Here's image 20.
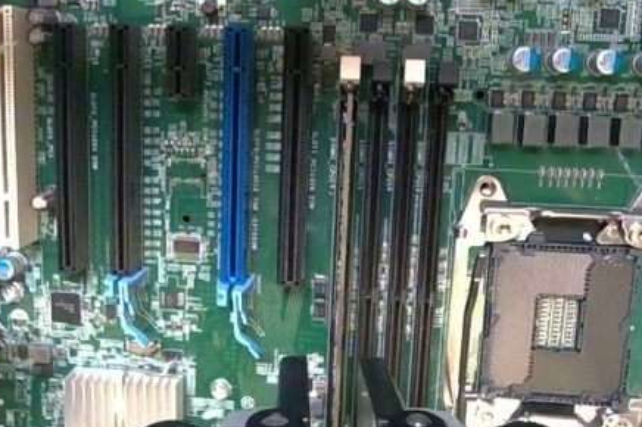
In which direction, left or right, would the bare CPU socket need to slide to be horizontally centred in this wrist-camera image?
left
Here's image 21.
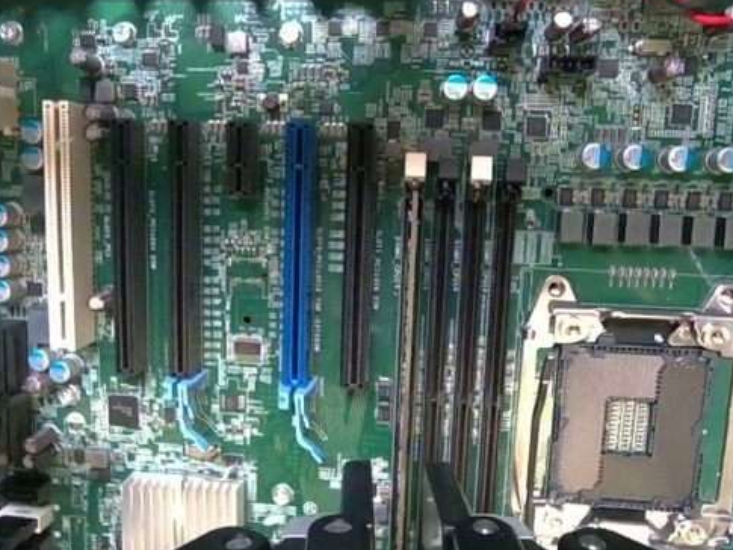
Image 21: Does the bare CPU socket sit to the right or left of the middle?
right
